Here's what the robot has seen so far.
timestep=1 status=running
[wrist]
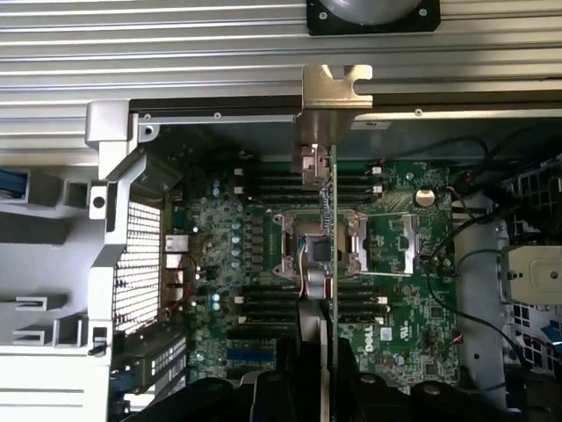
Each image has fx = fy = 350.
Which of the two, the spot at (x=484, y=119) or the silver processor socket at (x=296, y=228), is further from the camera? silver processor socket at (x=296, y=228)
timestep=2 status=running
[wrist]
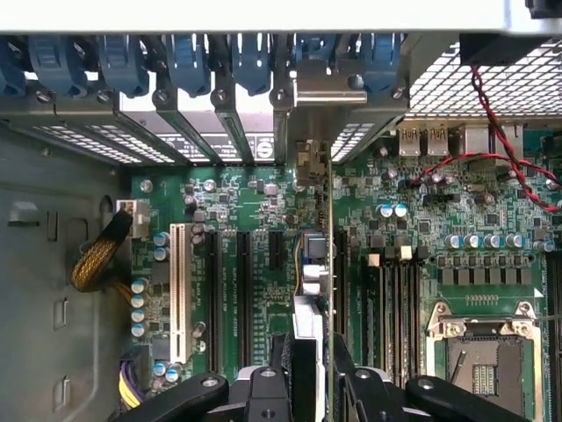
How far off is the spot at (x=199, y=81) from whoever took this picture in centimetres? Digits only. 10.9
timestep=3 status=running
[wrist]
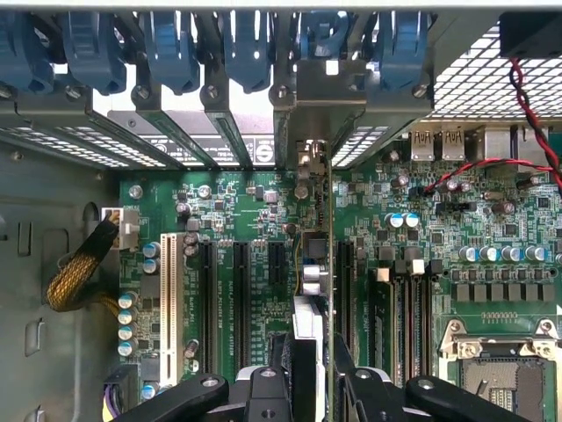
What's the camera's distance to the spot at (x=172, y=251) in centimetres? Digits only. 19.7
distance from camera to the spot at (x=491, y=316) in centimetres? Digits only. 21.0
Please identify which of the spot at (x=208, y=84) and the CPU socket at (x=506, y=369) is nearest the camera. spot at (x=208, y=84)
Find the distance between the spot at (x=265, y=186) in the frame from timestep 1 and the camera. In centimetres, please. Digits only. 38.4
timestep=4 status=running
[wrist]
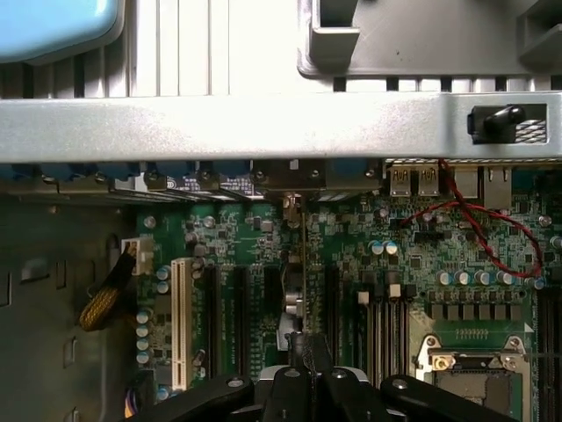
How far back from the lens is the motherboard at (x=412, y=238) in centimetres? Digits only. 23.7
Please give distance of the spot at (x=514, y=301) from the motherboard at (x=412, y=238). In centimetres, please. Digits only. 8.1
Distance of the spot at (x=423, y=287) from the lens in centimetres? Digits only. 23.7
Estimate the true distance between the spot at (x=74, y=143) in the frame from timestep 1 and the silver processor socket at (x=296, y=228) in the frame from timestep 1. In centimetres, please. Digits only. 29.5
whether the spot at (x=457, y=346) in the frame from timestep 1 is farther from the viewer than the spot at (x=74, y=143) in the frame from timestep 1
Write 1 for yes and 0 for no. 0
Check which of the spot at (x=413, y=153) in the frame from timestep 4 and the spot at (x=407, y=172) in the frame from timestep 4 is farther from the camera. spot at (x=407, y=172) in the frame from timestep 4
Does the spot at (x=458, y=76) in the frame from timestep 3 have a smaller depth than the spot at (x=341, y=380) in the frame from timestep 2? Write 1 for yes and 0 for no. 0
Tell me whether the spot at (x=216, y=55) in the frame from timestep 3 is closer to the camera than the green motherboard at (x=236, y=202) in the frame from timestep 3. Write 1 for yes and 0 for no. 1
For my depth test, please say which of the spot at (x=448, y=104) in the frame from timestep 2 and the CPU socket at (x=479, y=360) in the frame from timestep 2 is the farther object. CPU socket at (x=479, y=360) in the frame from timestep 2
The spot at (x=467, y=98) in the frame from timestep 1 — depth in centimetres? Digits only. 23.3
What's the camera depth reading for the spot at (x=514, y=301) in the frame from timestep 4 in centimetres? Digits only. 23.3
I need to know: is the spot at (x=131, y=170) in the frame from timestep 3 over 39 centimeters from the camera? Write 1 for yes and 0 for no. 0
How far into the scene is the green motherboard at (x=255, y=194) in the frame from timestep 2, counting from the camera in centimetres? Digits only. 23.0
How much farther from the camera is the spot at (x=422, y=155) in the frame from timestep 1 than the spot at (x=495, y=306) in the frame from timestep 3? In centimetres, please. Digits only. 14.7
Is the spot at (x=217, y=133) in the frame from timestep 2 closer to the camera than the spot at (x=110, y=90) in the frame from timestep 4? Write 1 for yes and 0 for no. 1
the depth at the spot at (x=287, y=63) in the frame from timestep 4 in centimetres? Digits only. 25.7
